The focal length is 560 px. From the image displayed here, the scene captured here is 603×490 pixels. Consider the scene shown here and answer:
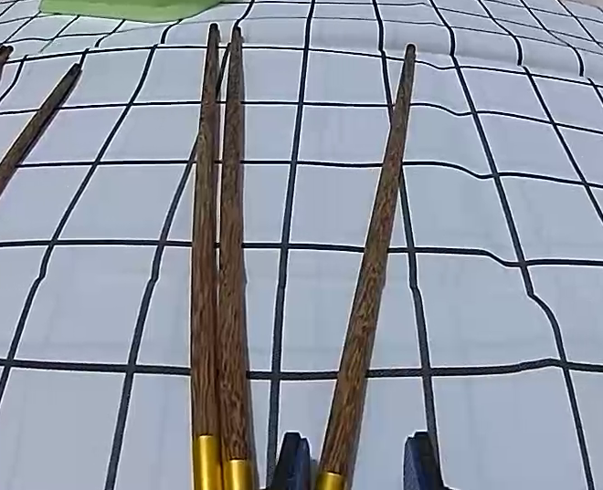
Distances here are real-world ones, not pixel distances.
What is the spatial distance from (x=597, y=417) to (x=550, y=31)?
0.985 ft

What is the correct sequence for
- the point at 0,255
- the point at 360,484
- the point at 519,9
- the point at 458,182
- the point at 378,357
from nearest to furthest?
the point at 360,484, the point at 378,357, the point at 0,255, the point at 458,182, the point at 519,9

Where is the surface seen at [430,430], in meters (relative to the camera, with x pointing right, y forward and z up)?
(0.032, 0.132, -0.046)

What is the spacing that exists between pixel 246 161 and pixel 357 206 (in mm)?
49

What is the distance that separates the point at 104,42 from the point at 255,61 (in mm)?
97

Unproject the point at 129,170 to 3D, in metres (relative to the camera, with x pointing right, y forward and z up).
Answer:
(-0.067, 0.211, 0.030)

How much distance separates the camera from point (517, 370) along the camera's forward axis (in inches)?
5.66

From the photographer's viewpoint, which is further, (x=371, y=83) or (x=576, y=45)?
(x=576, y=45)

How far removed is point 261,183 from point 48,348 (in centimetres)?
9.4

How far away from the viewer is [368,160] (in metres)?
0.215

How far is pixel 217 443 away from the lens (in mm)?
127

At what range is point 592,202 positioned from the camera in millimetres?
202

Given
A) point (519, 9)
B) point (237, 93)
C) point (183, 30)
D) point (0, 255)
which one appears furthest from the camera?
point (519, 9)

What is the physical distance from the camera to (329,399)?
0.139m

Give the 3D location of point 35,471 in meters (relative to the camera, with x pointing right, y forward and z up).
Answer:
(-0.070, 0.124, -0.055)

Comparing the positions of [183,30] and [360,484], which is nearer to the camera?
[360,484]

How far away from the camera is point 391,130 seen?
9.12 inches

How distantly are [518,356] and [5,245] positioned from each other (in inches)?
6.86

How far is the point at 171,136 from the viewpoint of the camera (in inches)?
8.96

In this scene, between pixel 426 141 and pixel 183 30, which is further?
pixel 183 30

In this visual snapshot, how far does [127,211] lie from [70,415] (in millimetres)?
80

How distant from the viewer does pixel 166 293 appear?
0.165 metres

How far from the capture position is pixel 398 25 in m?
0.308
